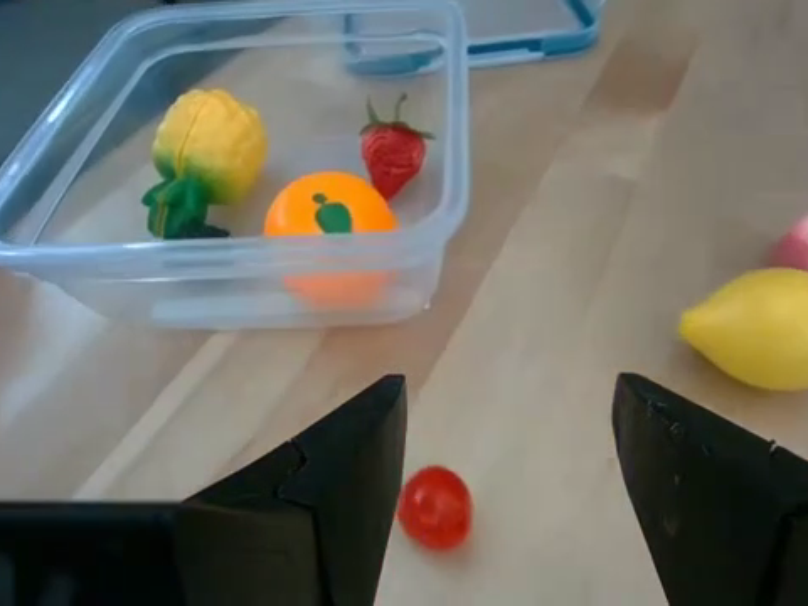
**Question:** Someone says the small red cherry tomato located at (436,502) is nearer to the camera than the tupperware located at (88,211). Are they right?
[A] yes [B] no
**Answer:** A

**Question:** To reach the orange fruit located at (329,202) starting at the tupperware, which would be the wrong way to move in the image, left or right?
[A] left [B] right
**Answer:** A

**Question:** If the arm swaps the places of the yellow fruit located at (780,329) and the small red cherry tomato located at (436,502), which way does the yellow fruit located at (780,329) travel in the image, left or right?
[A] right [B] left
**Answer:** B

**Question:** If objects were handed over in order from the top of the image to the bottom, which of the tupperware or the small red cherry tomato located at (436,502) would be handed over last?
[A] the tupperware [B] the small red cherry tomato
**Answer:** B

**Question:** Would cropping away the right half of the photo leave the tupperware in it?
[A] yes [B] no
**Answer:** A

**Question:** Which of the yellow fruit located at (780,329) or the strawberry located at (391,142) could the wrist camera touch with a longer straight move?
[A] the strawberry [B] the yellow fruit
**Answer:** A

